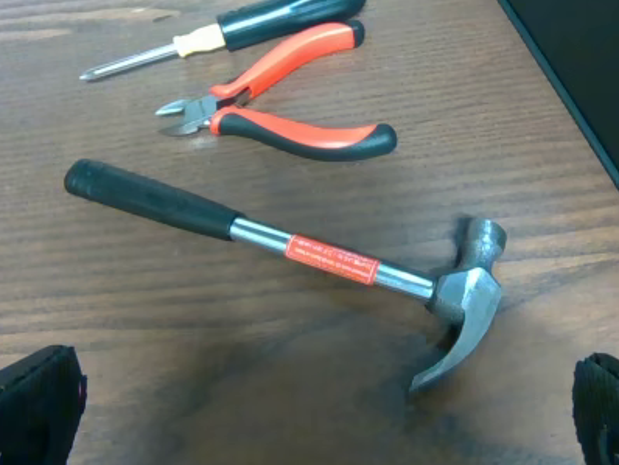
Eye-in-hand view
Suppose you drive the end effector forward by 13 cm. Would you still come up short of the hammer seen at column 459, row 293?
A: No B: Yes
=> A
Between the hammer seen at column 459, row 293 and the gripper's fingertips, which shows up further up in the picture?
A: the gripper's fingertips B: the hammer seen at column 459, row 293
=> B
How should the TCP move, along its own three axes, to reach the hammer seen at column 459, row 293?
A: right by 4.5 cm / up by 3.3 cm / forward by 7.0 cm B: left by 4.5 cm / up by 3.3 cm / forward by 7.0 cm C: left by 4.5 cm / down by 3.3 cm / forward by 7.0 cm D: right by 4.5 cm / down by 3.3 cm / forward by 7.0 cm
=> D
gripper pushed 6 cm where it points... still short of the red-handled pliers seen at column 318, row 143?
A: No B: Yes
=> B
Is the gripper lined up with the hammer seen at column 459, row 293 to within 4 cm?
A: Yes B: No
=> B
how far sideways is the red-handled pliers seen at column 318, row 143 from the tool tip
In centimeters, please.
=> Left by 0.5 cm
